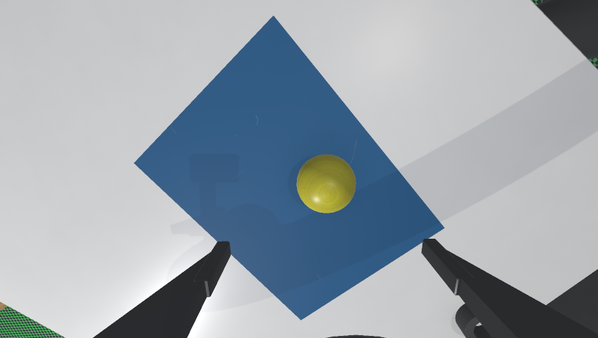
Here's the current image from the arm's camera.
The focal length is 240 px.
the ball seen at column 326, row 183 z-depth: 0.200 m
the point at column 235, row 253 compared to the point at column 148, row 89, nearer: The point at column 148, row 89
the point at column 257, row 77 camera depth: 0.232 m
the point at column 345, row 225 depth value: 0.271 m
the point at column 37, row 279 depth estimate: 0.318 m
